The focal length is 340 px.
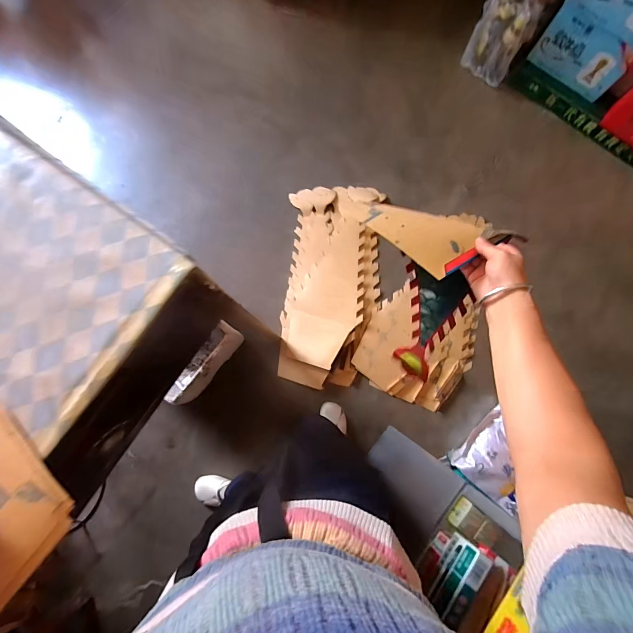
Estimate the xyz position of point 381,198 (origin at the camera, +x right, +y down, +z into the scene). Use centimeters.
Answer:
(25.6, -46.6, 132.2)

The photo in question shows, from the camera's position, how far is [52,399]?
1.316 feet

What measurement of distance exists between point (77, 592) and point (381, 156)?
6.568ft

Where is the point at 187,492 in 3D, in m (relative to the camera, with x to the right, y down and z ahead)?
(-0.467, 0.638, 1.215)

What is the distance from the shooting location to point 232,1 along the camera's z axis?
4.972 ft

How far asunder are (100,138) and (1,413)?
4.932 ft

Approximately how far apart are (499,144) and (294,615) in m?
1.645

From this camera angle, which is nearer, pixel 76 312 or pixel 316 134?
pixel 76 312

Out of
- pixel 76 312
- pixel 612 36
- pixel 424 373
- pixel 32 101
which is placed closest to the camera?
pixel 76 312

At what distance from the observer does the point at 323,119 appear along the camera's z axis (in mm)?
1469

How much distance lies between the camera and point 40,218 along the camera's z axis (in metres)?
0.444

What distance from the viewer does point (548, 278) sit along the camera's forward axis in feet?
4.410

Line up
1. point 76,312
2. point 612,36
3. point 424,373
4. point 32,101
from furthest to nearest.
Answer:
point 32,101
point 612,36
point 424,373
point 76,312

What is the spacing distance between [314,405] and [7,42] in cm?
215.3

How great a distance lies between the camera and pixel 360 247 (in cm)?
130.0

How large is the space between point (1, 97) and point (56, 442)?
161.2cm

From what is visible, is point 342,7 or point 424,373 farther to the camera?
point 342,7

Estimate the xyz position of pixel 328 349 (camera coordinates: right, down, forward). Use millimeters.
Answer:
(43, 119, 1221)

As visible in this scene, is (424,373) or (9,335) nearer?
(9,335)

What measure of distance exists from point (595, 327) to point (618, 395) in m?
0.269

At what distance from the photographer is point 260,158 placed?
1.468m

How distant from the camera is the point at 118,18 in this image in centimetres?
149.7

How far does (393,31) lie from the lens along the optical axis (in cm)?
149.7
